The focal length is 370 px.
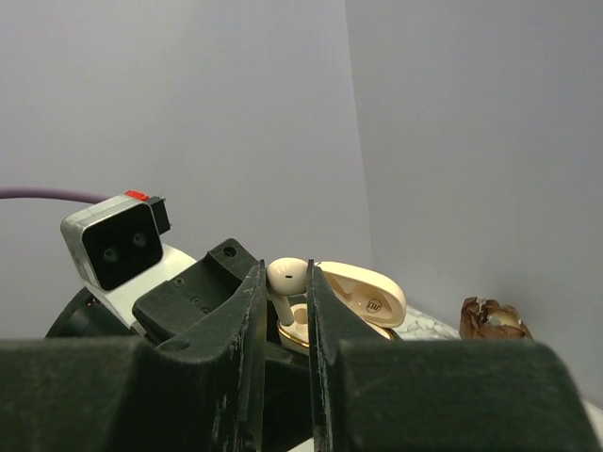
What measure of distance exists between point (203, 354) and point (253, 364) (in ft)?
0.108

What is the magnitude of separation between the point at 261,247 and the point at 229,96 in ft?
1.039

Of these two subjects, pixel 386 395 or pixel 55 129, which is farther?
pixel 55 129

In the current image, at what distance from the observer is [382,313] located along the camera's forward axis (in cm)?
16.0

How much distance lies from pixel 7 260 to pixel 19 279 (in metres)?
0.035

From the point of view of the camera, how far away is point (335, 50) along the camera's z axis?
31.28 inches

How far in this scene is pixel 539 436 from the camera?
2.9 cm

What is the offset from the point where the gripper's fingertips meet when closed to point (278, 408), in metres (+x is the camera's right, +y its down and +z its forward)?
(-0.005, 0.060, 0.013)

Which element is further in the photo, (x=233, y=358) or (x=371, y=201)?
(x=371, y=201)

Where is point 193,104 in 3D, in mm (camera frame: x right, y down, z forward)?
(-196, -220, 655)

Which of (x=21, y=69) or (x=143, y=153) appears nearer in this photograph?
(x=21, y=69)

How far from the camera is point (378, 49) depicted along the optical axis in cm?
76.0

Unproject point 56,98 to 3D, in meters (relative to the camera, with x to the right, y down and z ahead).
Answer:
(-0.368, -0.192, 0.542)

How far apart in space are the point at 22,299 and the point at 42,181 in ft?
0.632

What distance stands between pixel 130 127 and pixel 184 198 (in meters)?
0.151

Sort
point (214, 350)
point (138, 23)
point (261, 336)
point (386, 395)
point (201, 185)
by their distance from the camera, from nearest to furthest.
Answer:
point (386, 395)
point (214, 350)
point (261, 336)
point (138, 23)
point (201, 185)

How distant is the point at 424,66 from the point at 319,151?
27.4 centimetres

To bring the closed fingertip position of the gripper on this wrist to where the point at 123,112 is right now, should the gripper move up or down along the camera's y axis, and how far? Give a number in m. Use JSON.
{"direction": "up", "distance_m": 0.207}

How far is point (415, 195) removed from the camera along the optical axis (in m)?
0.818

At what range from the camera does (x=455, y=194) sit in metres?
0.730

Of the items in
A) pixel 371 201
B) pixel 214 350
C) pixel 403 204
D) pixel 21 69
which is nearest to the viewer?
pixel 214 350

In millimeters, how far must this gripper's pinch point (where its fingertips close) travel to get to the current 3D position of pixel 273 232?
674

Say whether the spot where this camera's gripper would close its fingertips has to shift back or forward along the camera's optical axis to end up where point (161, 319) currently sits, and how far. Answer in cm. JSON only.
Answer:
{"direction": "forward", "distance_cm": 3.2}

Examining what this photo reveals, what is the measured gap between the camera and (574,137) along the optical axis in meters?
0.528

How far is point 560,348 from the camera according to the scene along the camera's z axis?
0.653 metres

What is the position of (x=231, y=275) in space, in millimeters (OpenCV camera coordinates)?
(-41, 27, 211)

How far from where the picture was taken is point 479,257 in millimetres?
734
